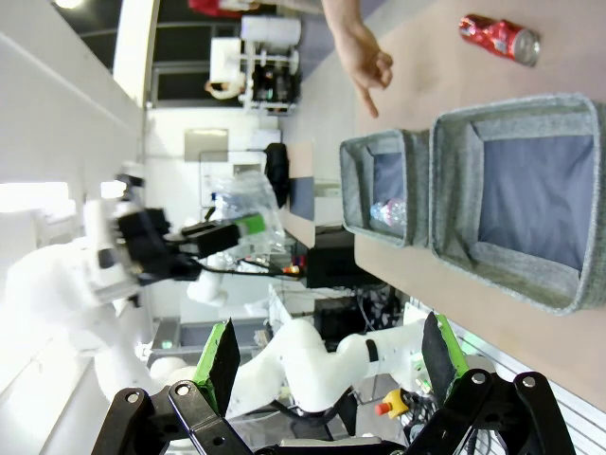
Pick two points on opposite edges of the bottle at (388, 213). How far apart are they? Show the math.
Actual size ≈ 5.0 cm
Edges: (388, 200), (388, 225)
Size in pixels = 225 - 200 = 25 px
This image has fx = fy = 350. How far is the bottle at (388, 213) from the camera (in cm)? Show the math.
Depth = focal length × actual size / size in pixels = 350 × 5.0 / 25 = 70.0 cm
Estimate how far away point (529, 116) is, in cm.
36.1
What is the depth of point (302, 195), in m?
2.03
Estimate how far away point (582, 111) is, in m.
0.28
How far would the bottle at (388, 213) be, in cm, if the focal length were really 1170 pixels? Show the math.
Depth = focal length × actual size / size in pixels = 1170 × 5.0 / 25 = 234.0 cm
